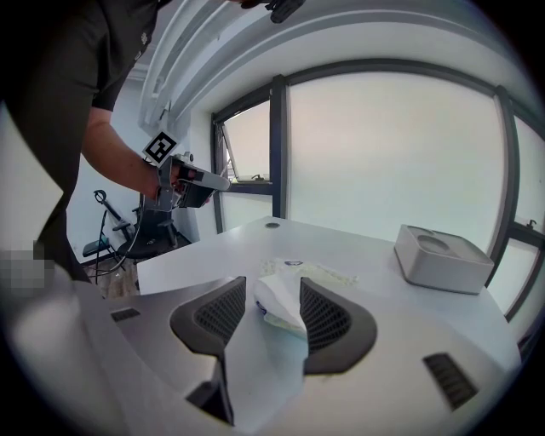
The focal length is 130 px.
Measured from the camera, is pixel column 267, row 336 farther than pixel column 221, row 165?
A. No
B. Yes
A. No
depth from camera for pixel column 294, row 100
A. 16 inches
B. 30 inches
B. 30 inches
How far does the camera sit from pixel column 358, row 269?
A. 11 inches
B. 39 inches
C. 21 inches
A. 11 inches
